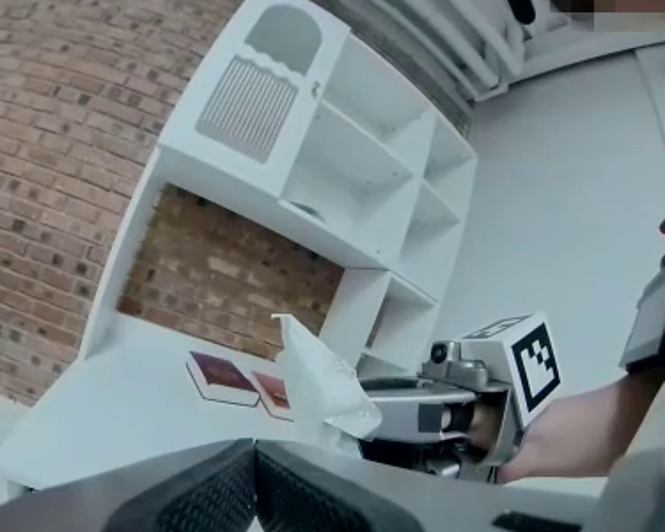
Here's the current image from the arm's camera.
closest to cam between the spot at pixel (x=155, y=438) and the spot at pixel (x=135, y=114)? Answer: the spot at pixel (x=155, y=438)
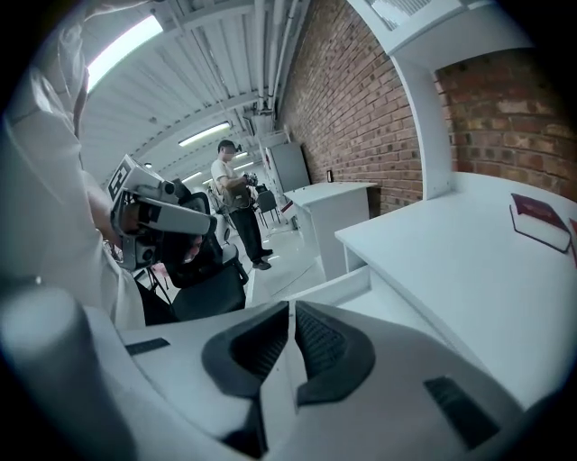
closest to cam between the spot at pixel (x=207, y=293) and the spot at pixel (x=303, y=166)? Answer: the spot at pixel (x=207, y=293)
